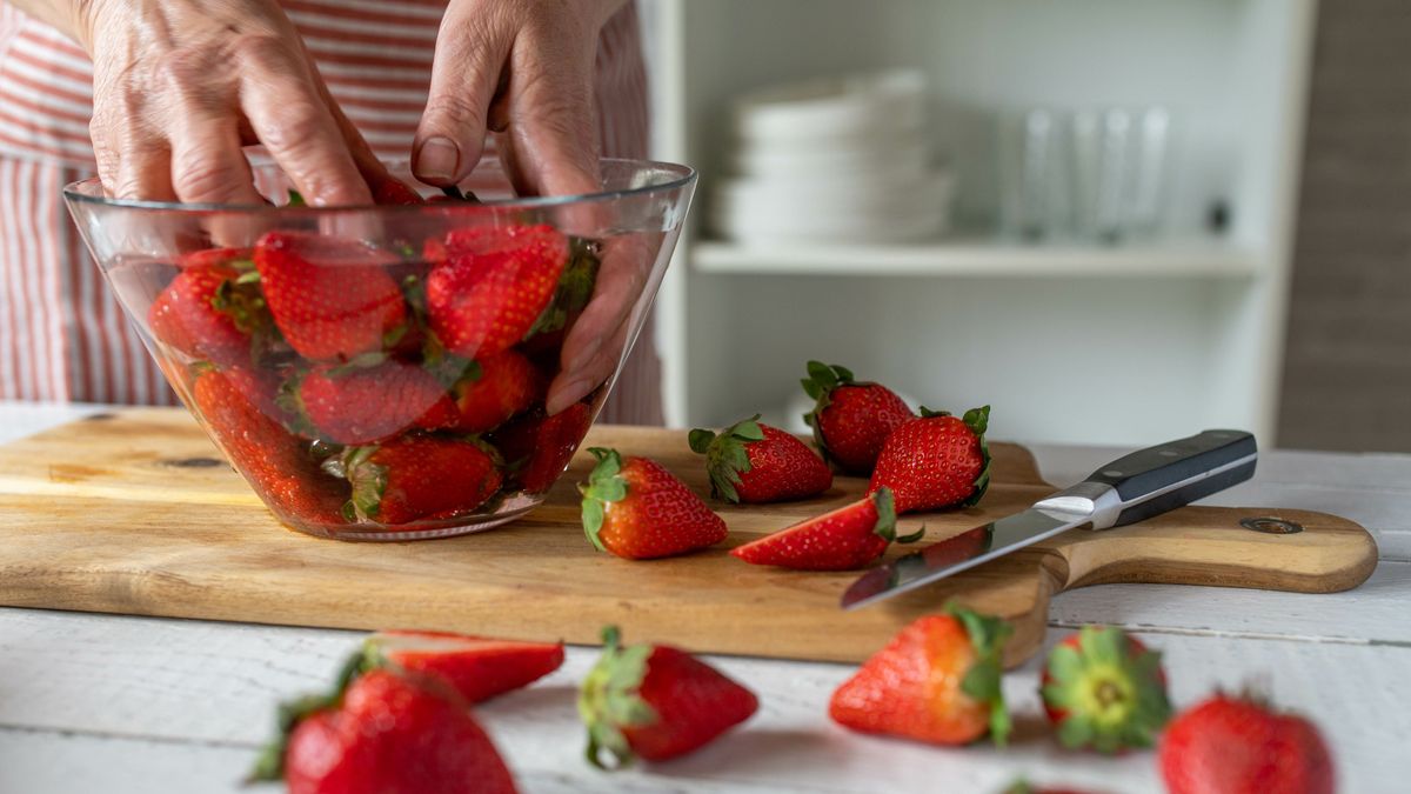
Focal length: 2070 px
depth from camera for the red strawberry at (831, 539)
Give it in cm.
about 63.5 centimetres
Seen from the camera, which is farther off, the strawberry at (382, 740) or the kitchen knife at (1080, 508)?
the kitchen knife
The clear glass bowl at (394, 335) — depth in cm?
about 63.3 centimetres
I want to know how far point (169, 234) is from the camera. Give it in cm.
about 63.5 centimetres
What distance separates the strawberry at (382, 740) from the clear glass bowl at (394, 335) in cm?
about 17.3 centimetres
